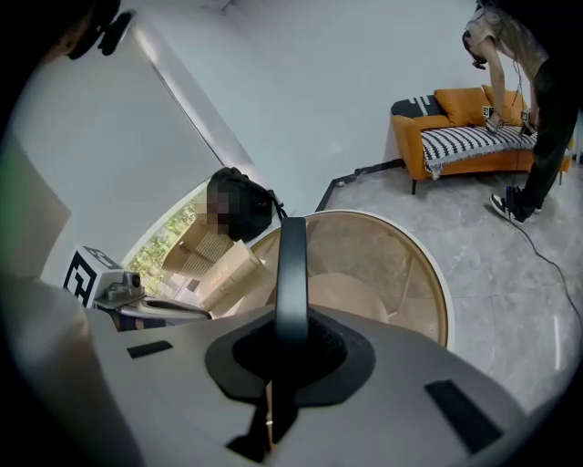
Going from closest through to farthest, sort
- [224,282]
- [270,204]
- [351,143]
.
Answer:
[224,282] → [270,204] → [351,143]

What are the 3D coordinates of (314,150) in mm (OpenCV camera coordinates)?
(214, -894, 1350)

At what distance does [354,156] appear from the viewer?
1403 millimetres

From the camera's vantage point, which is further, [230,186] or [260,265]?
[230,186]

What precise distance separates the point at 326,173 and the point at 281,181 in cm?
86.2

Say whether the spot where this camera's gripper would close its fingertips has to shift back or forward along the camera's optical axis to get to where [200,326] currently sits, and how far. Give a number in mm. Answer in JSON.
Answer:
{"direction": "back", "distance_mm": 48}

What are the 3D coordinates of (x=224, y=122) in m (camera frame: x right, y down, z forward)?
(-0.391, -0.621, 0.598)

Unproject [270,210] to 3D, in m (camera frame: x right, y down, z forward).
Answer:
(-0.138, -0.133, 0.758)

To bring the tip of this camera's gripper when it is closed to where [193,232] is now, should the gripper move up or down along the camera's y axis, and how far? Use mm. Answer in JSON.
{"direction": "up", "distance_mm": 62}

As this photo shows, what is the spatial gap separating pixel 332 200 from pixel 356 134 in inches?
30.57

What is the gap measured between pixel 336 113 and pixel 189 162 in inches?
56.32

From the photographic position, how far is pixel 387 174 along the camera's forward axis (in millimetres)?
1273

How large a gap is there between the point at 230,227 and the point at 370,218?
1.979 ft

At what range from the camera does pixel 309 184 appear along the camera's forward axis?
1.208 meters

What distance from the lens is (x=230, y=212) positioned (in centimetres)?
59.0

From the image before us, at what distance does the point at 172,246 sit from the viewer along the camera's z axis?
482 mm

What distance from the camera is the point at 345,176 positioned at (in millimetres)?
1562

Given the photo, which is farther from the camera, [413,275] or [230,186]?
[230,186]

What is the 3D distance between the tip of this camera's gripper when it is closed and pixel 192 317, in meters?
0.120

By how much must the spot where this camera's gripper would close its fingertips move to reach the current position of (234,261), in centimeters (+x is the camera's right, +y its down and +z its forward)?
(-18.6, 3.4, 31.3)

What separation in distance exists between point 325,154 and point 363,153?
0.444m

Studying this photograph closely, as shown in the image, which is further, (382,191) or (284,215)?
(382,191)

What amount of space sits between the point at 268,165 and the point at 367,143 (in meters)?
1.180

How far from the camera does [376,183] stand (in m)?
1.251

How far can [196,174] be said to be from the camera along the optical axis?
67.8cm

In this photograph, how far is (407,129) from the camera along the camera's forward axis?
0.600 metres

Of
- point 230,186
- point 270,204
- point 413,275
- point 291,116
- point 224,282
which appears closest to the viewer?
point 413,275
